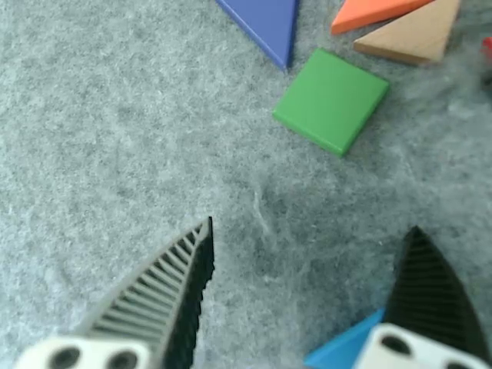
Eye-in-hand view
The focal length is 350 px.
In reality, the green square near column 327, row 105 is 3 centimeters wide.
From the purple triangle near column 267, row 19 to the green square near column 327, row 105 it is 5 centimeters.
